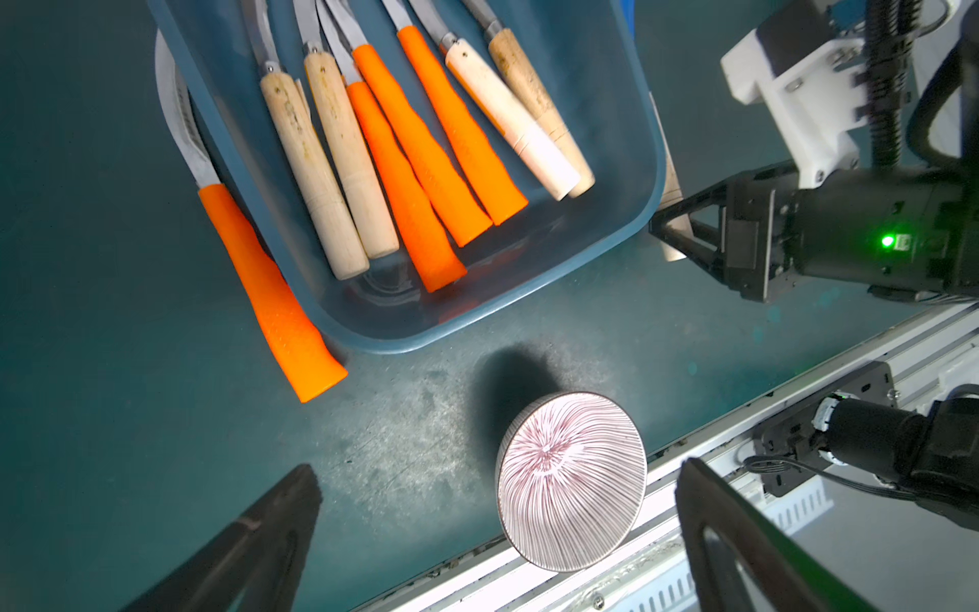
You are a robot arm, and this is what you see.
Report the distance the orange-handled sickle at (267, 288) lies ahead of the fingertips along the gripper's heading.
Approx. 14 cm.
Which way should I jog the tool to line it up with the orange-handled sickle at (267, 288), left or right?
Left.
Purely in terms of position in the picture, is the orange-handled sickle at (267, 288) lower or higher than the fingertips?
Higher.
